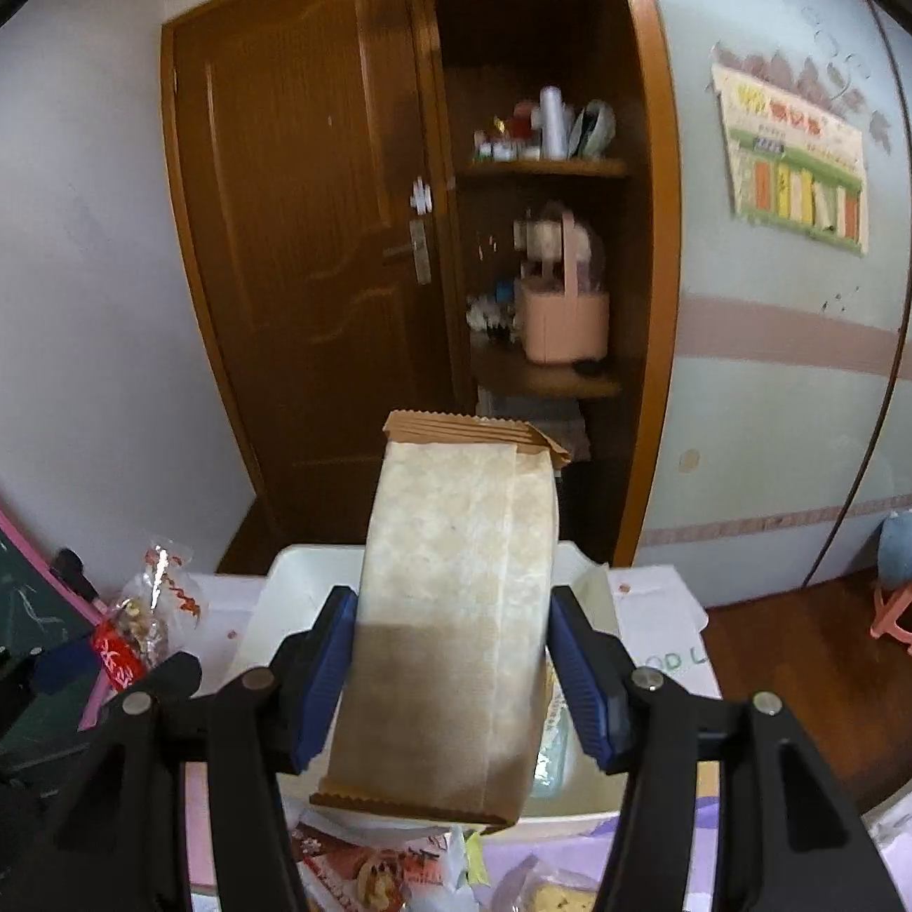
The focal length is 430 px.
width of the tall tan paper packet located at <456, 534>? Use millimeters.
Around 52 mm.
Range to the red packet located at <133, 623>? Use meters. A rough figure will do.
Around 0.13 m.
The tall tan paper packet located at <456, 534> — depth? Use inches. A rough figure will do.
Around 5 in.
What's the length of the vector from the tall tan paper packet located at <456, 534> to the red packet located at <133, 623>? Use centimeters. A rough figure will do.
Around 13 cm.
